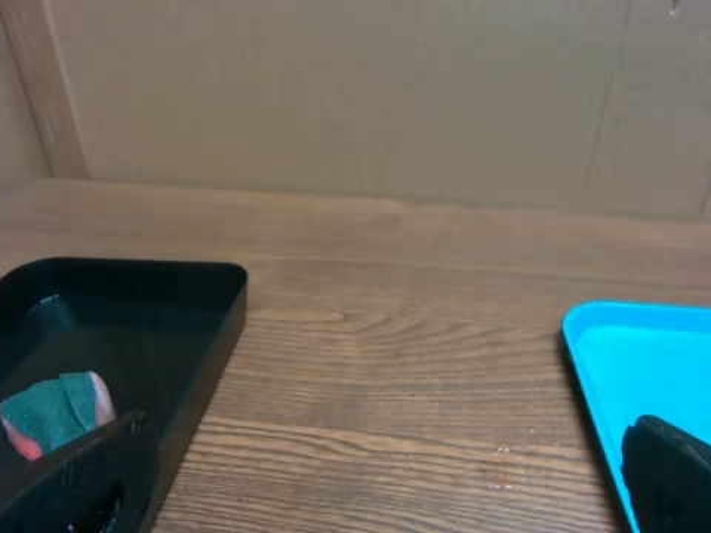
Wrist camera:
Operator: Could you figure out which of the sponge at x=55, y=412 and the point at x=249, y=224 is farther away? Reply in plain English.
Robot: The point at x=249, y=224.
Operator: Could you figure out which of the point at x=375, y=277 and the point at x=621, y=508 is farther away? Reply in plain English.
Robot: The point at x=375, y=277.
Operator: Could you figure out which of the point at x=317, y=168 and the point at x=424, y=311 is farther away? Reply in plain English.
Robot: The point at x=317, y=168.
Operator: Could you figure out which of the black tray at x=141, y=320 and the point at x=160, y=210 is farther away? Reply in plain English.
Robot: The point at x=160, y=210.
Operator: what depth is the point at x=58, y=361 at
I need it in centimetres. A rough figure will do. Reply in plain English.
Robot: About 36 centimeters from the camera.
